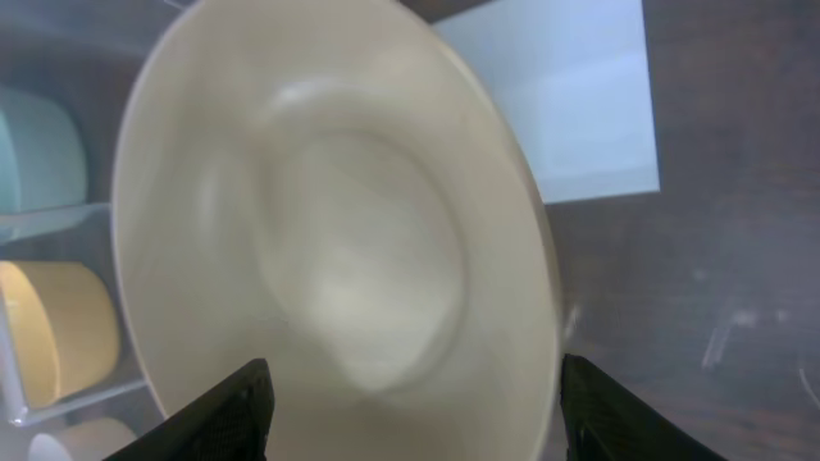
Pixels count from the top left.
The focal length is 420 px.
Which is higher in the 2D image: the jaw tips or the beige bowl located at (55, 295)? the beige bowl located at (55, 295)
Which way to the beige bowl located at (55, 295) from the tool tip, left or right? left
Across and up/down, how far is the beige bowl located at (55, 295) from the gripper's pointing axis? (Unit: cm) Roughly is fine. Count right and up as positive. -25, -9
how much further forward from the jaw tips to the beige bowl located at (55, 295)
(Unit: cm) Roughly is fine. 17
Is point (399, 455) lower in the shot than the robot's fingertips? yes
